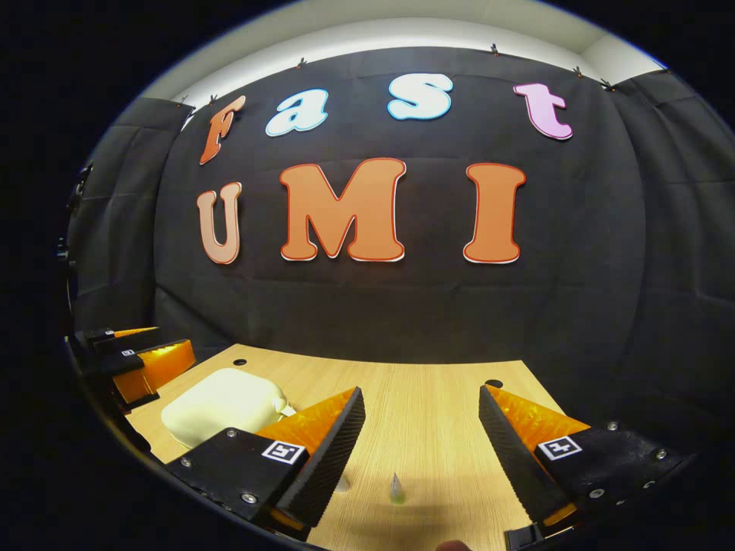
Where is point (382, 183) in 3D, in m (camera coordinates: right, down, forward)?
(0.032, -0.282, 0.623)

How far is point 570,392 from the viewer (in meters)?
0.532

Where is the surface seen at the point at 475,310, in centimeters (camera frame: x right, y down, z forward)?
(30.1, 11.2, 64.1)

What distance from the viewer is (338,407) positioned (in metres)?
0.124

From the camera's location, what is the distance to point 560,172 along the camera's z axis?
19.24 inches

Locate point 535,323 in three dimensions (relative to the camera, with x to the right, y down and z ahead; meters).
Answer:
(0.499, 0.165, 0.602)

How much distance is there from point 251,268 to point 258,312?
0.574 feet

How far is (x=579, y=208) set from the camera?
19.44 inches

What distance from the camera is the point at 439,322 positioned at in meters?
0.674

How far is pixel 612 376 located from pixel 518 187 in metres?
0.718

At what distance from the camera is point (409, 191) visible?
2.013 ft

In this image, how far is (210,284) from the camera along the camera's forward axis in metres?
0.806

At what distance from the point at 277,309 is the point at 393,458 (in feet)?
2.047

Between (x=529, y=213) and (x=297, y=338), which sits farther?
(x=297, y=338)

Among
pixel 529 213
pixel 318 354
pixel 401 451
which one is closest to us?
pixel 401 451

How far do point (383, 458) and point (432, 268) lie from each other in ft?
1.749

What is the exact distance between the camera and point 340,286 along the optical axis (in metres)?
0.717

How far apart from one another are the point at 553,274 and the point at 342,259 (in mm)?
617

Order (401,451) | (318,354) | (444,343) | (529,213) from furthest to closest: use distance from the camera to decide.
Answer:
(318,354), (444,343), (529,213), (401,451)

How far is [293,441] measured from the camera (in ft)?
0.276

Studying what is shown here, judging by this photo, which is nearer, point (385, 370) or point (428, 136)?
point (428, 136)

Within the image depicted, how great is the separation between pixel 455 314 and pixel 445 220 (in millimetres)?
303

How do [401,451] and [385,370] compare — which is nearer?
[401,451]
